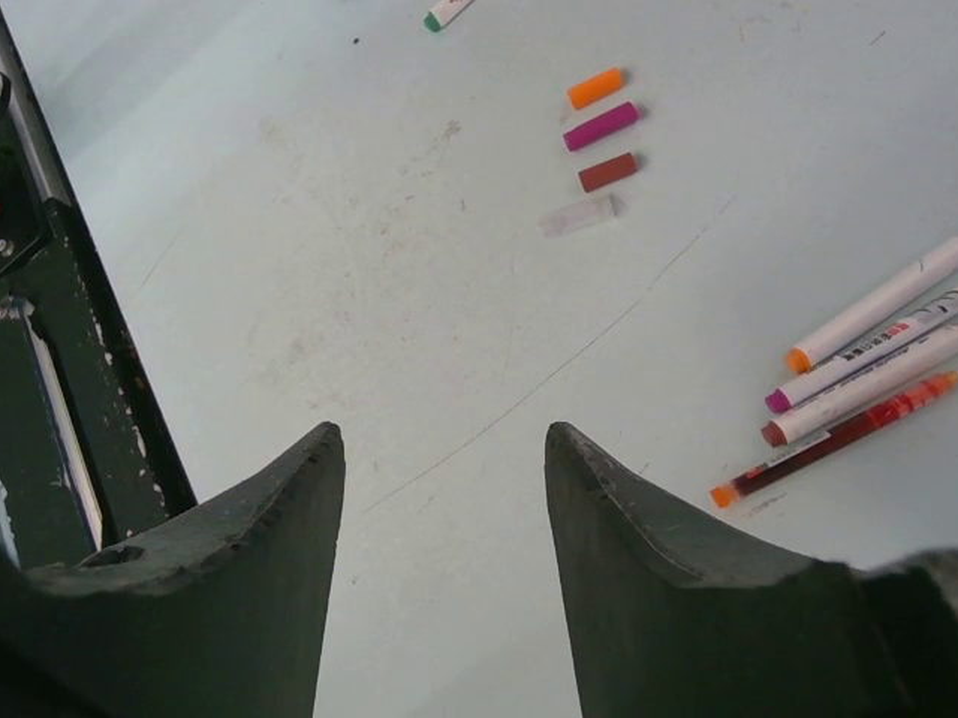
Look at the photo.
forward fingertip travel left to the pen located at 936,388 = 84 millimeters
left or right from the gripper to the pen located at 936,388 = Right
